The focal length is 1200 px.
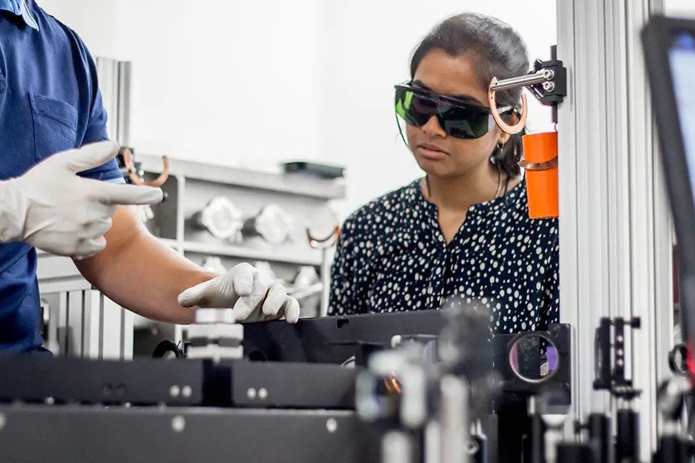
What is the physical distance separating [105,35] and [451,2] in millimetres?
1813

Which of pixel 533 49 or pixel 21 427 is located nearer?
pixel 21 427

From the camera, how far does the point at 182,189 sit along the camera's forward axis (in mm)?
4172

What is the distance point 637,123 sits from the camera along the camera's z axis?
147 cm

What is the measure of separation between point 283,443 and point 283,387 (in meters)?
0.06

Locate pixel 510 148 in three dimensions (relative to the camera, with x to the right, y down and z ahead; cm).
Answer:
(40, -20, 298)

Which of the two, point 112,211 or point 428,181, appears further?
point 428,181

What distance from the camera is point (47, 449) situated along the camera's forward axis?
0.94m

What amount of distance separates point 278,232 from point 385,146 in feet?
4.31

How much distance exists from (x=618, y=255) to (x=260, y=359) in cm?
45

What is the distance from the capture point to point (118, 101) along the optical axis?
4165mm

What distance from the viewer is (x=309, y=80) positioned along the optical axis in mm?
5902

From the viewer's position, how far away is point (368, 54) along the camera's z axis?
19.4 feet

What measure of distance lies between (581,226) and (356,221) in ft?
5.35

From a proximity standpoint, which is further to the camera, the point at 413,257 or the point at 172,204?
the point at 172,204

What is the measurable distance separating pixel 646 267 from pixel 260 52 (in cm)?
437

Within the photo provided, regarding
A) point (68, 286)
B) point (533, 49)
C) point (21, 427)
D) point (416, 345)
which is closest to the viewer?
point (21, 427)

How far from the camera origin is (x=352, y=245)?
10.0 ft

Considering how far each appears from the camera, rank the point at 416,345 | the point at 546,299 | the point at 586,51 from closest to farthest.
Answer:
the point at 416,345 < the point at 586,51 < the point at 546,299

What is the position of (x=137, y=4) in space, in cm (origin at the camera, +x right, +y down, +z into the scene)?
(-88, -95, 499)

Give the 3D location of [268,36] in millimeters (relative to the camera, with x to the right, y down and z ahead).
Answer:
(-373, -929, 5691)

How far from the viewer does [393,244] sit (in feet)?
9.77

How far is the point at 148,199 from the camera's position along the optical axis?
1511 millimetres
